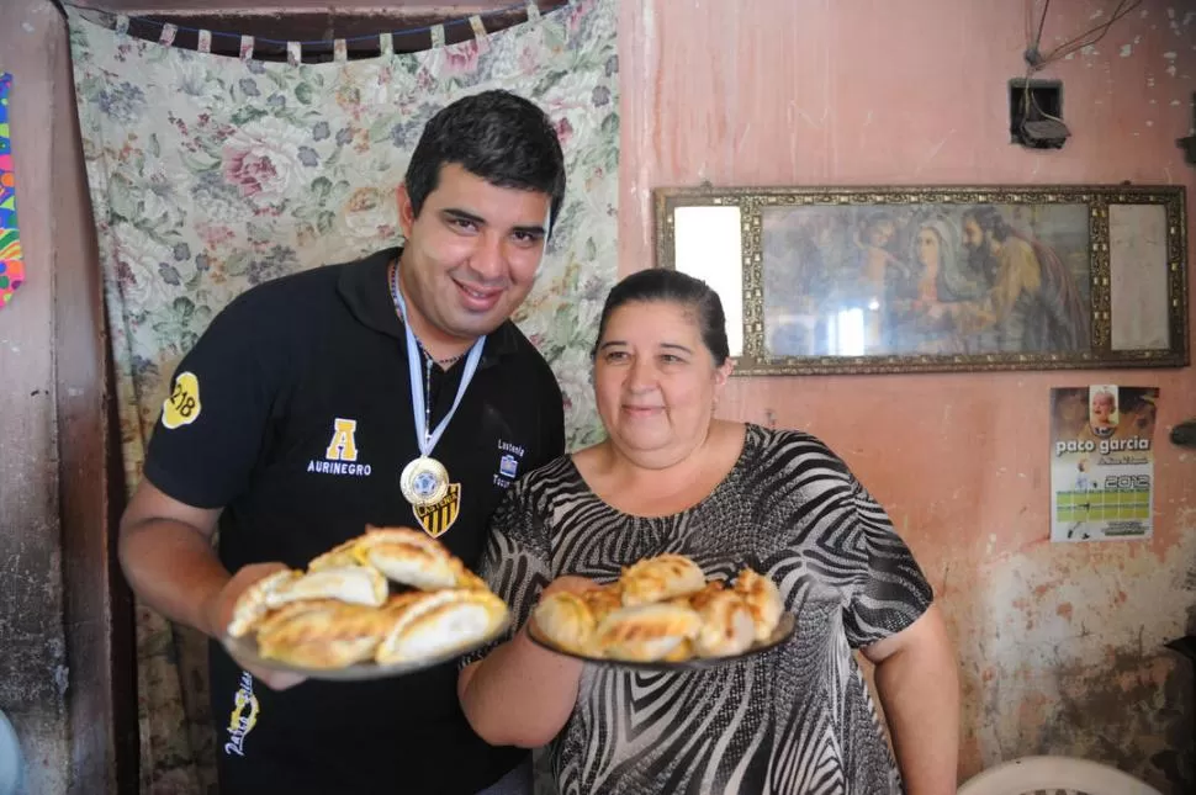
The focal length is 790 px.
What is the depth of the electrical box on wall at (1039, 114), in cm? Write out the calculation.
Endpoints: (1039, 78), (1039, 149)
True size ≈ 26.5 cm
Size in pixels = 149 − 78 = 71 px
Depth = focal length × true size / size in pixels = 790 × 26.5 / 71 = 294.9 cm
